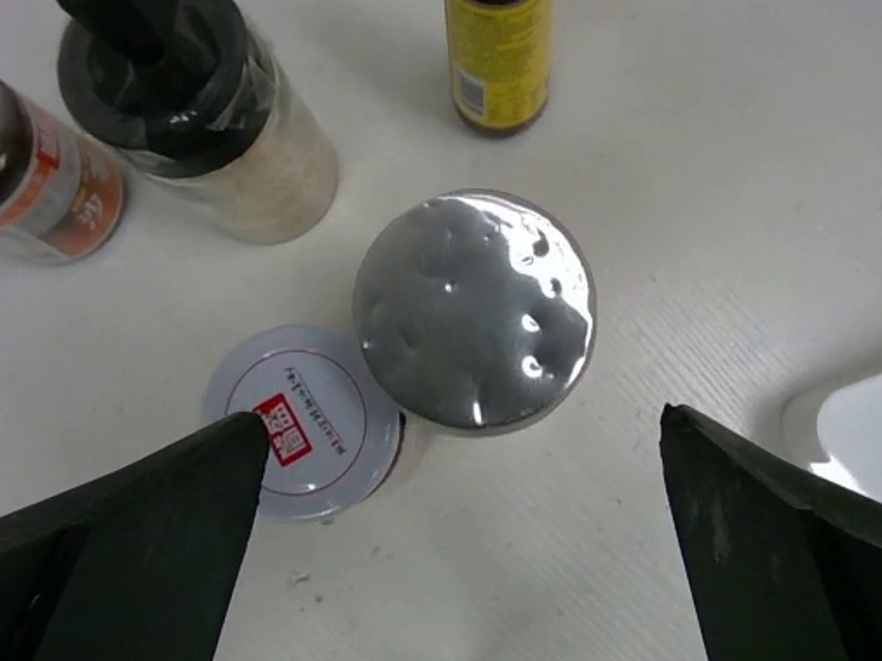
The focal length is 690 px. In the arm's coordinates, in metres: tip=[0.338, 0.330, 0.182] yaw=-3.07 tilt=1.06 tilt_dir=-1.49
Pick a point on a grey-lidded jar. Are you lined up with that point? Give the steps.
Grey-lidded jar: pixel (474, 309)
Where the gripper would land if lowered vertically: (463, 424)
Offset right in the picture ~ 0.003 m
Offset up in the picture ~ 0.026 m
Picture right, in the arm's axes = (cos(yaw), sin(yaw)) = (cos(-3.07), sin(-3.07)) = (-0.997, -0.072)
Picture up, in the arm's axes = (-sin(yaw), cos(yaw)) = (0.072, -0.997)
Move = offset right * picture right + offset up * picture up = 0.003 * (-0.997, -0.072) + 0.026 * (0.072, -0.997) = (-0.001, -0.026) m
Goal = tip + move = (0.338, 0.330) + (-0.001, -0.026) = (0.337, 0.304) m
Distance to move = sqrt((-0.001)**2 + (-0.026)**2) = 0.026 m
Lined up (within 0.02 m)? 0.026 >= 0.02, so no
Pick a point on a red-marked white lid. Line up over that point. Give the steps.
Red-marked white lid: pixel (288, 424)
Where the gripper would land if lowered vertically: (463, 424)
Offset right in the picture ~ -0.057 m
Offset up in the picture ~ 0.004 m
Picture right, in the arm's axes = (cos(yaw), sin(yaw)) = (cos(-3.07), sin(-3.07)) = (-0.997, -0.072)
Picture up, in the arm's axes = (-sin(yaw), cos(yaw)) = (0.072, -0.997)
Move = offset right * picture right + offset up * picture up = -0.057 * (-0.997, -0.072) + 0.004 * (0.072, -0.997) = (0.057, 0.000) m
Goal = tip + move = (0.338, 0.330) + (0.057, 0.000) = (0.395, 0.330) m
Distance to move = sqrt(0.057**2 + 0.000**2) = 0.057 m
Lined up already (within 0.02 m)? 0.057 >= 0.02, so no
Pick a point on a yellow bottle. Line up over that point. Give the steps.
Yellow bottle: pixel (499, 25)
Where the gripper would land if lowered vertically: (463, 424)
Offset right in the picture ~ 0.010 m
Offset up in the picture ~ 0.135 m
Picture right, in the arm's axes = (cos(yaw), sin(yaw)) = (cos(-3.07), sin(-3.07)) = (-0.997, -0.072)
Picture up, in the arm's axes = (-sin(yaw), cos(yaw)) = (0.072, -0.997)
Move = offset right * picture right + offset up * picture up = 0.010 * (-0.997, -0.072) + 0.135 * (0.072, -0.997) = (0.000, -0.135) m
Goal = tip + move = (0.338, 0.330) + (0.000, -0.135) = (0.338, 0.195) m
Distance to move = sqrt(0.000**2 + (-0.135)**2) = 0.135 m
Lined up already (within 0.02 m)? 0.135 >= 0.02, so no
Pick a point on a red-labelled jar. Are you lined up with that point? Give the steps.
Red-labelled jar: pixel (4, 156)
Where the gripper would land if lowered vertically: (463, 424)
Offset right in the picture ~ -0.165 m
Offset up in the picture ~ 0.100 m
Picture right, in the arm's axes = (cos(yaw), sin(yaw)) = (cos(-3.07), sin(-3.07)) = (-0.997, -0.072)
Picture up, in the arm's axes = (-sin(yaw), cos(yaw)) = (0.072, -0.997)
Move = offset right * picture right + offset up * picture up = -0.165 * (-0.997, -0.072) + 0.100 * (0.072, -0.997) = (0.172, -0.088) m
Goal = tip + move = (0.338, 0.330) + (0.172, -0.088) = (0.510, 0.242) m
Distance to move = sqrt(0.172**2 + (-0.088)**2) = 0.193 m
Lined up (within 0.02 m)? 0.193 >= 0.02, so no
